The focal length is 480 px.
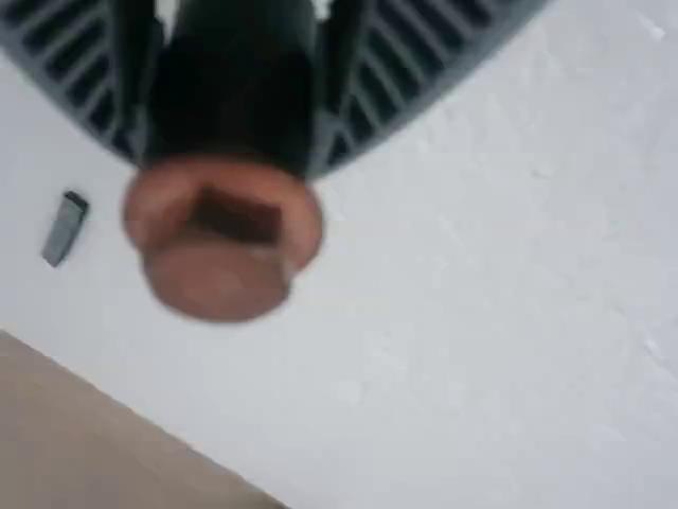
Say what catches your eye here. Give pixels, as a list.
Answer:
- black sleeve [231,100]
- loose dark sleeve [65,225]

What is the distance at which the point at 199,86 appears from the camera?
5.9cm

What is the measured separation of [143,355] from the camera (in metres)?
0.23

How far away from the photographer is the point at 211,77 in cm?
5.9
